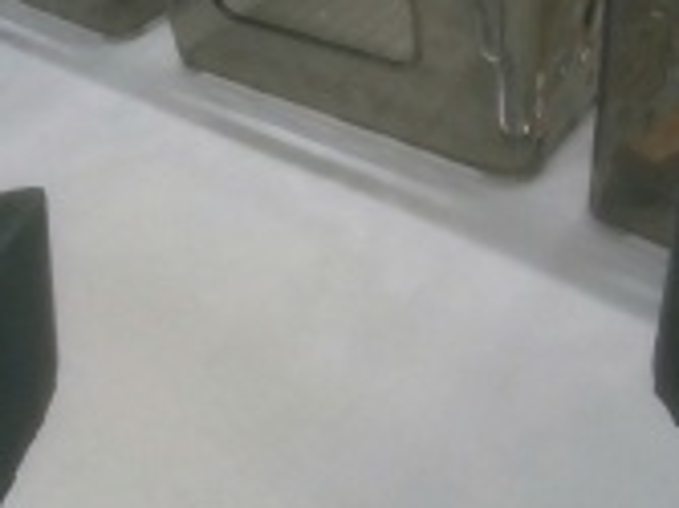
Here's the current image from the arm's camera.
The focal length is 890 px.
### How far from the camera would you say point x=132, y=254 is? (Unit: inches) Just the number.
10.4

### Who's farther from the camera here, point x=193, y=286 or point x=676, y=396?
point x=193, y=286

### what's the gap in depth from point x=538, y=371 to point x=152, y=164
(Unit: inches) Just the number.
2.9

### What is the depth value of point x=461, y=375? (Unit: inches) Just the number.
8.7

